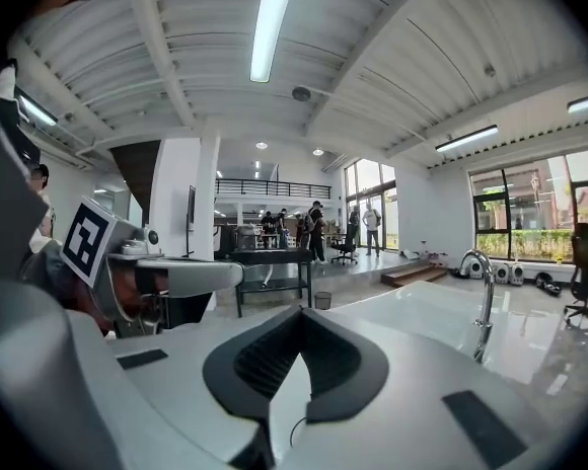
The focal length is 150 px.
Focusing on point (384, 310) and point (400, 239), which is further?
point (400, 239)

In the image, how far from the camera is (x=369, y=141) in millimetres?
2466

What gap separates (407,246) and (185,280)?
5.28 m

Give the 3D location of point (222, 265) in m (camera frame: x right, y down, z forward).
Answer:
(-0.072, 0.031, 0.145)

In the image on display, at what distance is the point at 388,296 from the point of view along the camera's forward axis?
0.59 meters

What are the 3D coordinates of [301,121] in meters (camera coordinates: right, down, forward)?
(0.103, -1.794, 2.068)

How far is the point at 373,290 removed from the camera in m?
2.51

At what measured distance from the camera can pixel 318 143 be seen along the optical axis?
230.8 centimetres

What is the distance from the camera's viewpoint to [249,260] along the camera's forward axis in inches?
69.46

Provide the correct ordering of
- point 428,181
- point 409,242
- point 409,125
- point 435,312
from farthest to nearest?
point 409,242 > point 428,181 > point 409,125 > point 435,312

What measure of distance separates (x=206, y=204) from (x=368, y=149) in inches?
119.13

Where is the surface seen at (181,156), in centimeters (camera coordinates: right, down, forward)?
(-223.0, -153.5, 246.1)

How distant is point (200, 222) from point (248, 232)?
2471 mm

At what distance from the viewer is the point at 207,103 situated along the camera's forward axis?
155.3 centimetres

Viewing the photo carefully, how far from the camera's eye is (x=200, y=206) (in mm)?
1849

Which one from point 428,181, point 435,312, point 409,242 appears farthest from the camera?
point 409,242

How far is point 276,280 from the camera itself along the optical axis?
227.0cm

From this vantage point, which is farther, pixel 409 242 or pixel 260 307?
pixel 409 242

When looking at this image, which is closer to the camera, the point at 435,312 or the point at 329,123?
the point at 435,312

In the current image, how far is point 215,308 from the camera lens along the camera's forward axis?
1952mm

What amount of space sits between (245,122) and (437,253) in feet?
16.74

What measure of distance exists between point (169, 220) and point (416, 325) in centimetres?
333.4

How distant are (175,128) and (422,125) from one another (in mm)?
3865
